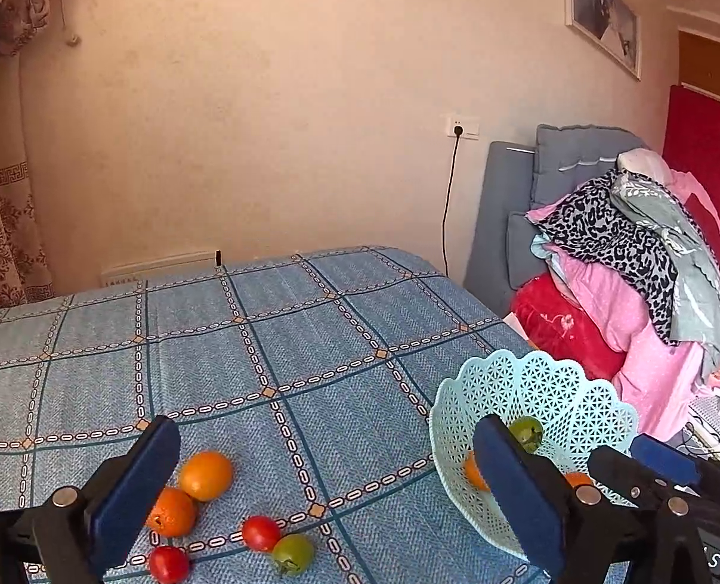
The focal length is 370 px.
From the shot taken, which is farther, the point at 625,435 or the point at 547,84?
the point at 547,84

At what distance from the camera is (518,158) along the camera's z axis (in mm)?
1421

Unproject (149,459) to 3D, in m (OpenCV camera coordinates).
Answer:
(-0.055, 0.044, 0.077)

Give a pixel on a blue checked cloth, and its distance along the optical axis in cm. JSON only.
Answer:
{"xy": [268, 344], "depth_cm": 38.9}

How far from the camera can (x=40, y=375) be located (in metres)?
0.28

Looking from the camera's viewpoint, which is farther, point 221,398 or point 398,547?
point 221,398

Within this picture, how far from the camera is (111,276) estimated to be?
0.99m

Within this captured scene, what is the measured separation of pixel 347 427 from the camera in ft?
1.01

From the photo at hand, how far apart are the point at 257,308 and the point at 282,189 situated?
79.0cm

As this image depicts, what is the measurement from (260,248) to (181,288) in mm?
749

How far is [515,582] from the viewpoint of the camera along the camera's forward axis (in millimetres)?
186

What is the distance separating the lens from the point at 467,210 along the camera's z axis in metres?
1.56

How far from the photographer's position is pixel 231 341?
15.15 inches

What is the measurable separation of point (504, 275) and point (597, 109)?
1312mm

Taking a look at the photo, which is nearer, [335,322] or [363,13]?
[335,322]

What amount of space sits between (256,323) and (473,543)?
0.33 meters

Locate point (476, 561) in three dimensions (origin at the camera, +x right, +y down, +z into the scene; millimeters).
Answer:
(90, 191, 203)

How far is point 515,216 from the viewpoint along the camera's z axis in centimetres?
142.4
